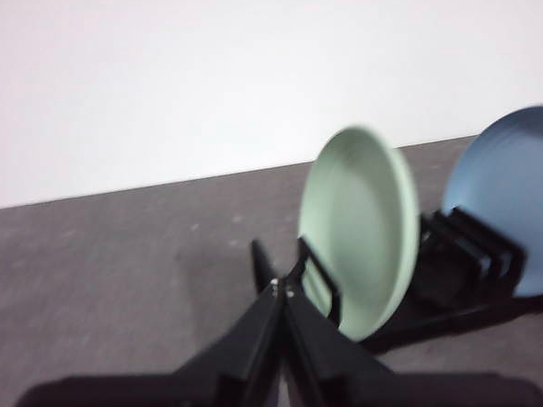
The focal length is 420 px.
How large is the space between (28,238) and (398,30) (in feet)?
2.388

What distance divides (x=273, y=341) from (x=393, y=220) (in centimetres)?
26.7

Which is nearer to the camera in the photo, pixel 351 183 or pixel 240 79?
pixel 351 183

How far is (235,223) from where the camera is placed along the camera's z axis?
0.634 m

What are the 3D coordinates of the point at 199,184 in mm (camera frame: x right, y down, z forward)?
(-134, -36, 781)

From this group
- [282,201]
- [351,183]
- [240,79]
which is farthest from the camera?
[240,79]

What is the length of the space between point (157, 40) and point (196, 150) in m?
0.196

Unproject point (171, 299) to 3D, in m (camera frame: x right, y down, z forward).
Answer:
(-0.114, 0.110, 0.478)

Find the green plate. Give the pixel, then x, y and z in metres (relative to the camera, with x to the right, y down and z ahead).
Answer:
[360, 229], at (0.086, 0.025, 0.404)

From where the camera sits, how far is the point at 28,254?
1.940ft

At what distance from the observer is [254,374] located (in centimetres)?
8.0

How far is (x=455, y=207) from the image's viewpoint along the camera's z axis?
47.1 centimetres

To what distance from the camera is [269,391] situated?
0.099 meters

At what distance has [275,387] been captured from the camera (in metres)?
0.110

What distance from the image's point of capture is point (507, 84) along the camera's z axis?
90.2 centimetres

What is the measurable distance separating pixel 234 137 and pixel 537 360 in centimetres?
59.5

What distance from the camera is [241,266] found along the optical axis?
529mm

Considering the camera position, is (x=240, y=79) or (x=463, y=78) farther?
(x=463, y=78)
